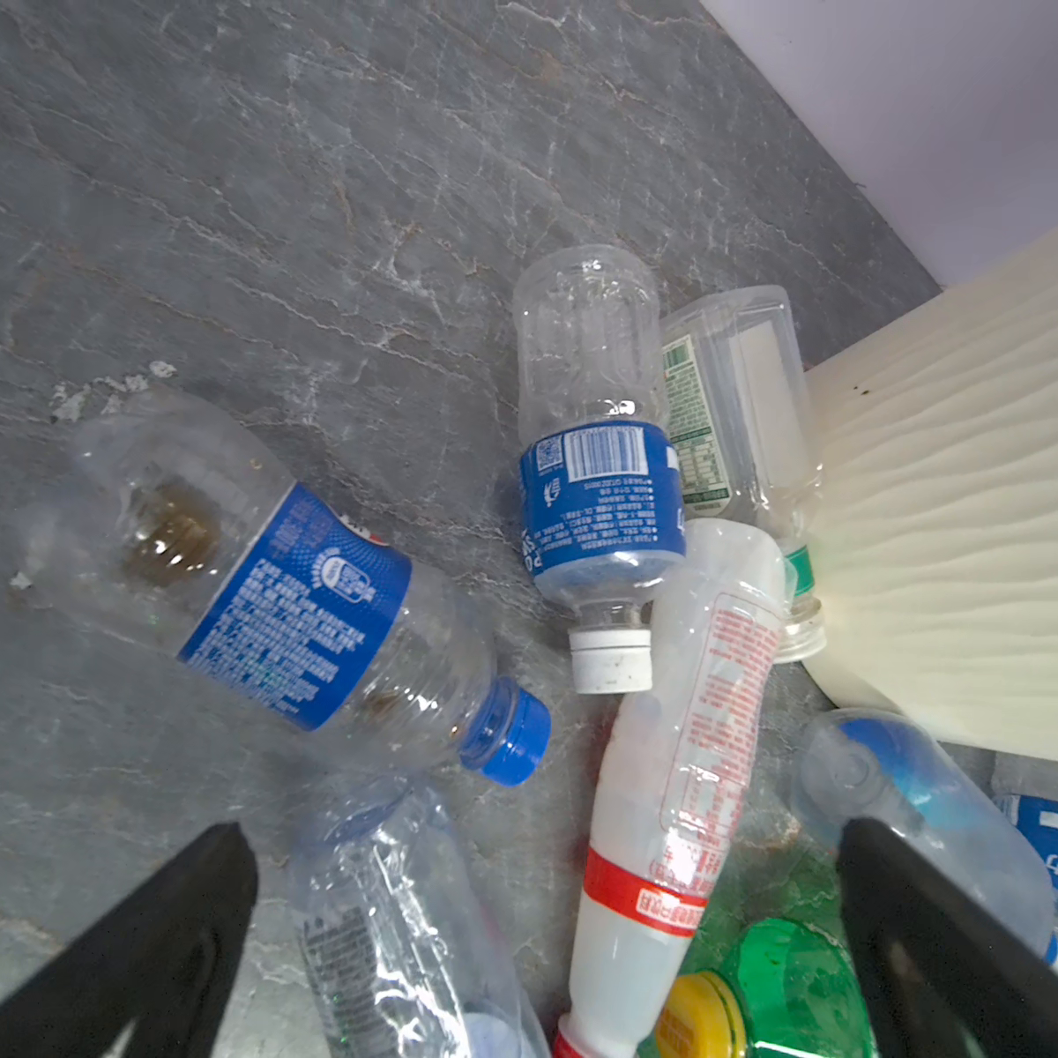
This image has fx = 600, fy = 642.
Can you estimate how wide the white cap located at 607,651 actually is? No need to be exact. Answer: I'd estimate 3 cm.
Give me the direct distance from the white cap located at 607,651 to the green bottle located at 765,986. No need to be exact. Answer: That's roughly 15 cm.
